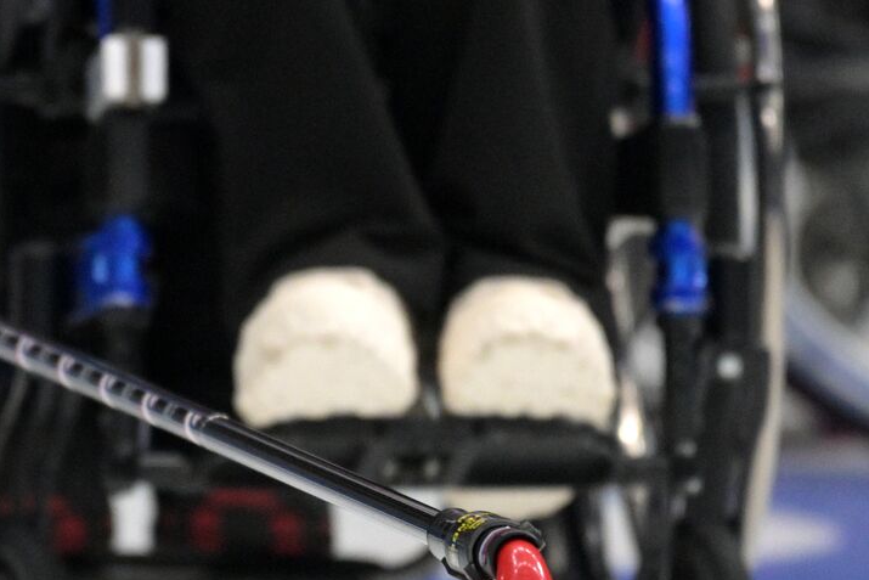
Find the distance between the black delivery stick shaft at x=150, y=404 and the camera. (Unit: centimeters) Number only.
277.5

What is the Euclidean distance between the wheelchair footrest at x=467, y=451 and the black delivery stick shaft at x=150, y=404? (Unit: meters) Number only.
0.337

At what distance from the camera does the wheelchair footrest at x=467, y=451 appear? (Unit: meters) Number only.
3.034

